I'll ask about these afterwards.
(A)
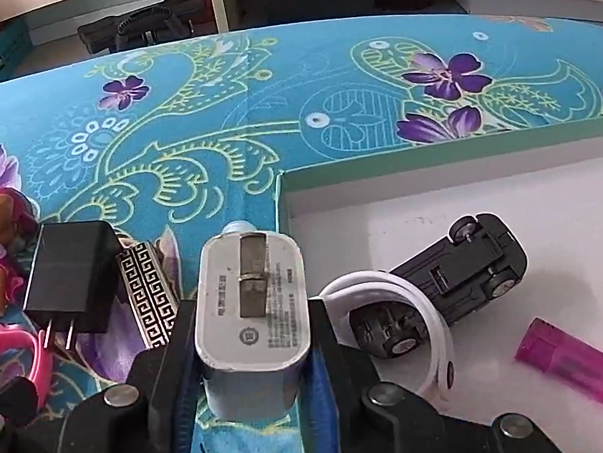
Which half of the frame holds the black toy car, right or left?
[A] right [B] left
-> A
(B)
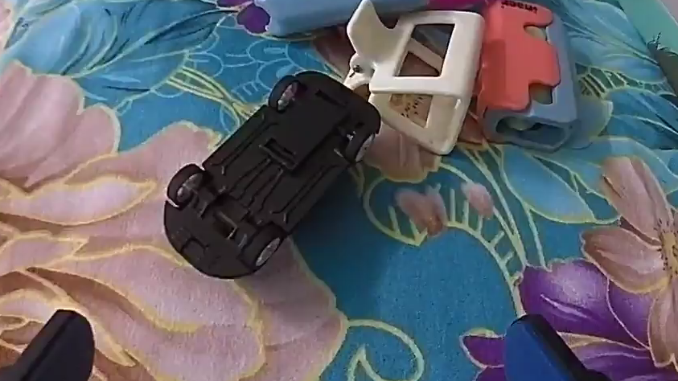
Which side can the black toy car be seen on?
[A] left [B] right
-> A
